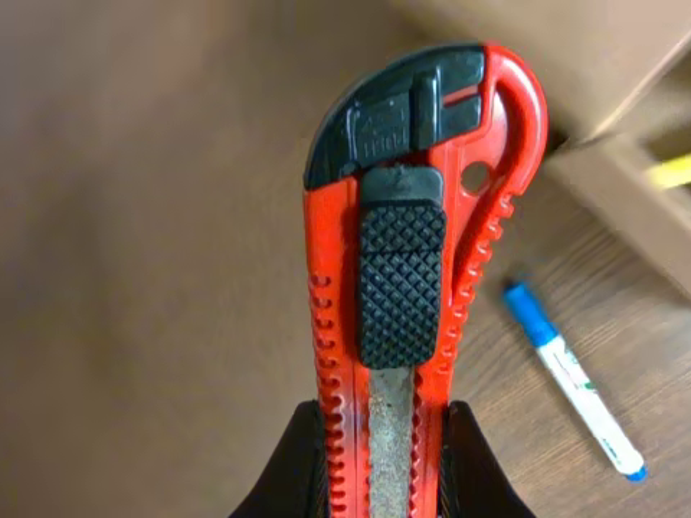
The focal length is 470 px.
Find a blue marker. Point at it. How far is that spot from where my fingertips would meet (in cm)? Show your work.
Where the fingertips would meet: pixel (382, 425), depth: about 9.5 cm
Blue marker: pixel (556, 357), depth: about 27.2 cm
Ahead = object depth - fingertip depth = 27.2 - 9.5 = 17.7 cm
Right of the fingertips: about 10.0 cm
Down from the fingertips: about 2.3 cm
Distance = sqrt(ahead^2 + right^2 + down^2) = sqrt(17.7^2 + 10.0^2 + 2.3^2) = 20.5 cm
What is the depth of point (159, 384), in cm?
32.2
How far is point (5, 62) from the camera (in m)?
0.30
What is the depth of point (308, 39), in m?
0.28
